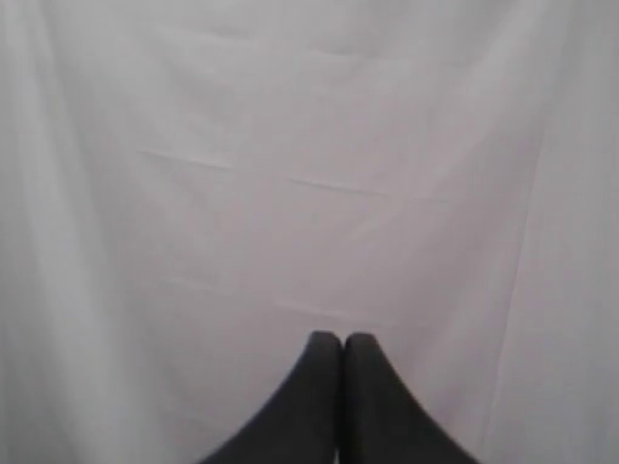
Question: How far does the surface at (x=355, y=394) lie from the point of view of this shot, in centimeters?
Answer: Roughly 9.3 centimeters from the viewpoint.

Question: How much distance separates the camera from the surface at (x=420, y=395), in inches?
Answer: 38.9 inches or so.

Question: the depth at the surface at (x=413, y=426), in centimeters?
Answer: Somewhere near 8.2 centimeters.

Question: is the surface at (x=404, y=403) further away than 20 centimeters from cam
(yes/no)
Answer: No

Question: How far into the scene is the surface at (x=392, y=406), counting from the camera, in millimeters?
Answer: The depth is 88 millimeters.

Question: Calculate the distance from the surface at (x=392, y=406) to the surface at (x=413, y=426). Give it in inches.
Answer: About 0.2 inches.

